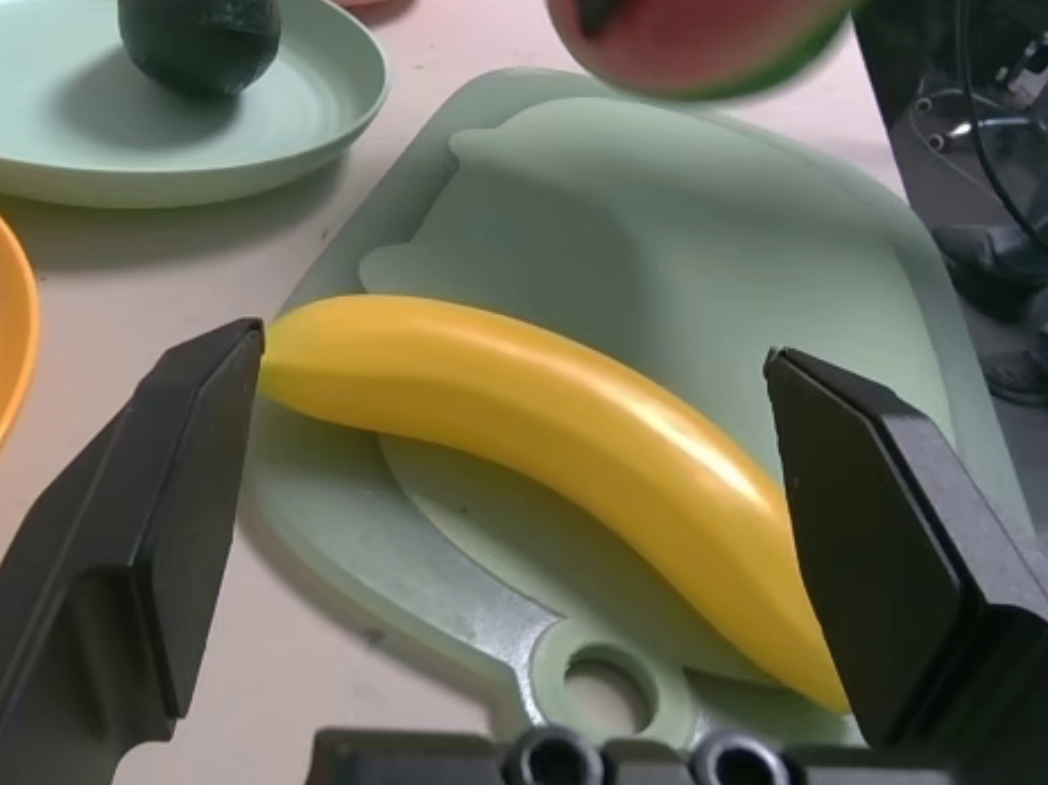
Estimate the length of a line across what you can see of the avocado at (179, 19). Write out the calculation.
Real size ≈ 5.5 cm
Opposite edges: (118, 19), (279, 19)
Size in the image = 279 - 118 = 161 px
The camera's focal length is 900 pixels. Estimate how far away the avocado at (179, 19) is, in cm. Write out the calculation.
Depth = focal length × real size / size in the image = 900 × 5.5 / 161 = 30.7 cm
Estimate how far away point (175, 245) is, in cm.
26.8
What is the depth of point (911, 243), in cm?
35.4
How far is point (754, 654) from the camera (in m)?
0.18
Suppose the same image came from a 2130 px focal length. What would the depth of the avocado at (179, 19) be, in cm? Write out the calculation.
Depth = focal length × real size / size in the image = 2130 × 5.5 / 161 = 72.8 cm
